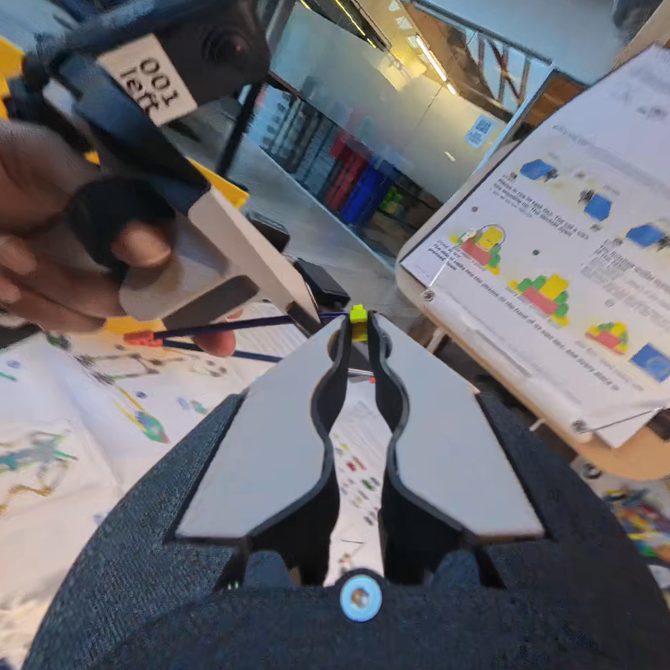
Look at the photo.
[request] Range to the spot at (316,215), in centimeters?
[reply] Measured from the camera, the spot at (316,215) is 462.3 cm away.
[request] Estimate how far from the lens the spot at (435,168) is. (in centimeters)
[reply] From the viewpoint of this photo, the spot at (435,168) is 418.7 cm away.
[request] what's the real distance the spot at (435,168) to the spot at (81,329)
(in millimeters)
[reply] The estimated distance from the spot at (81,329) to the spot at (435,168) is 4571 mm.
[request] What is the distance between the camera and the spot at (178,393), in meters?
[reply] The range from the camera to the spot at (178,393) is 0.332 m.
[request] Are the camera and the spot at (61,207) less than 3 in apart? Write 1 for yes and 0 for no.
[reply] 0
